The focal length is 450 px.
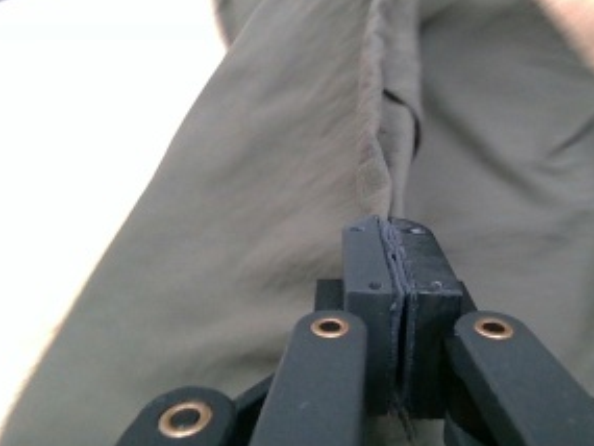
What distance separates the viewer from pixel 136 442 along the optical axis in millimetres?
57

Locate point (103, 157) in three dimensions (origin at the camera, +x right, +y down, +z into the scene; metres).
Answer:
(-0.106, -0.036, 0.263)

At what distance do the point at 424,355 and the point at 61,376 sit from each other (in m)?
0.174

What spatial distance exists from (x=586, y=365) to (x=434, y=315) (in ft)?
0.497

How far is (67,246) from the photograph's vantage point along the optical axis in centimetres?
23.4

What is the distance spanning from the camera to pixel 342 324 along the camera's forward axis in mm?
75

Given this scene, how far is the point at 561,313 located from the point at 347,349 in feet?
0.568

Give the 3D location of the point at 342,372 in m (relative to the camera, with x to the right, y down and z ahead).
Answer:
(0.007, 0.021, 0.064)

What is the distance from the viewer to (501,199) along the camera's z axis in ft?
0.759

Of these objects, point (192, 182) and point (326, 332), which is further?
point (192, 182)

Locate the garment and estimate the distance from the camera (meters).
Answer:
(246, 190), 0.242 meters

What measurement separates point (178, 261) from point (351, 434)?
0.183 meters

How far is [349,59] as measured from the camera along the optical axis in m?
0.269

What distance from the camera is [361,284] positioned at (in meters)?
0.084

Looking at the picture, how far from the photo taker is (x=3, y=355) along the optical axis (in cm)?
20.7

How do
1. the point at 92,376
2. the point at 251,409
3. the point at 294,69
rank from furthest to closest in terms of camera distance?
the point at 294,69 → the point at 92,376 → the point at 251,409

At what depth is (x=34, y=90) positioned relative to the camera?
0.961ft

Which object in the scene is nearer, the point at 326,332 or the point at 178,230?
the point at 326,332
